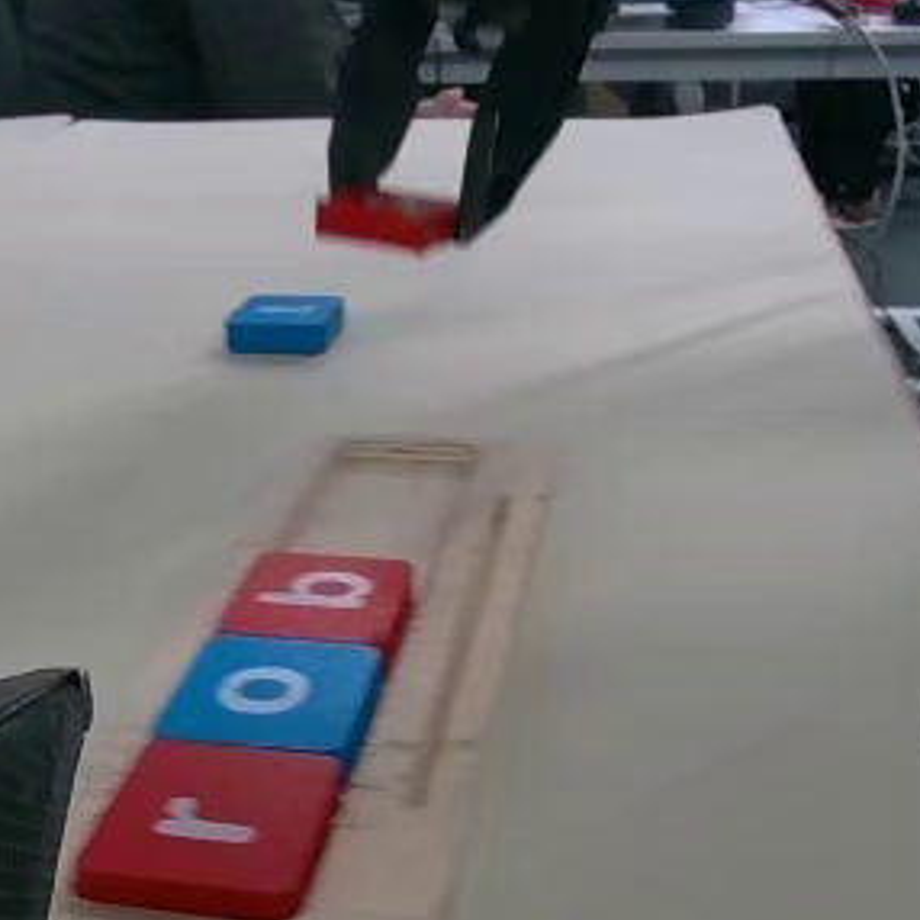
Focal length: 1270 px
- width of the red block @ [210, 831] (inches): 1.2
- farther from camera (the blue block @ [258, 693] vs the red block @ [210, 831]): blue block
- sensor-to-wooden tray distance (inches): 10.7
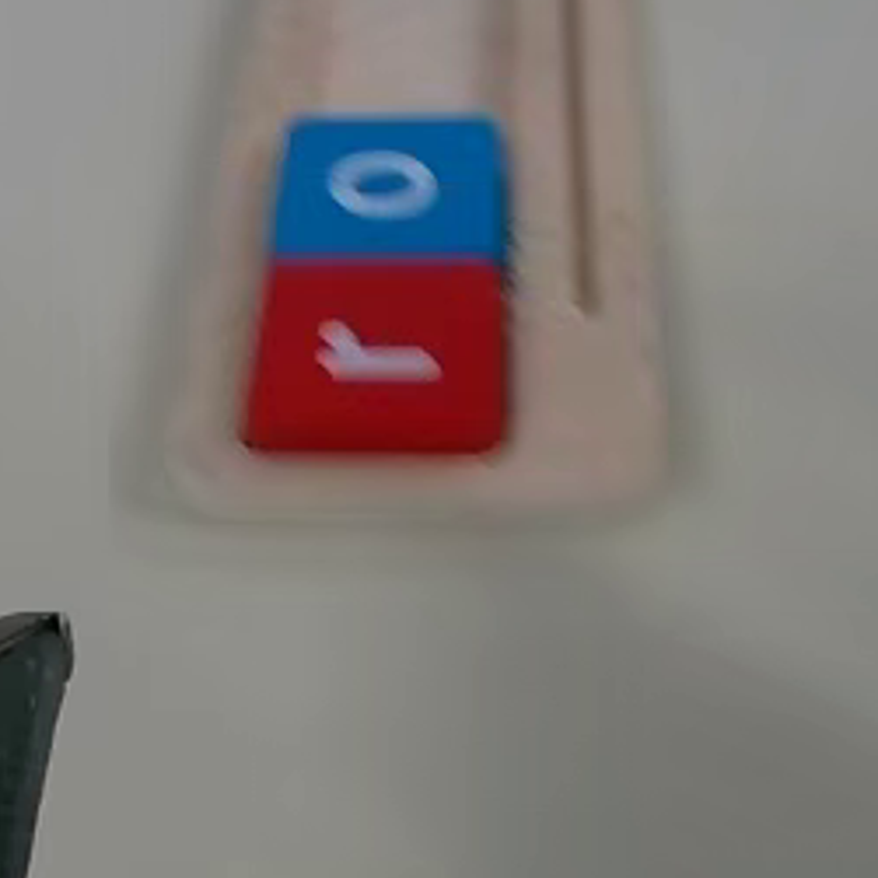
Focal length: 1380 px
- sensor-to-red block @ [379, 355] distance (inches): 6.9
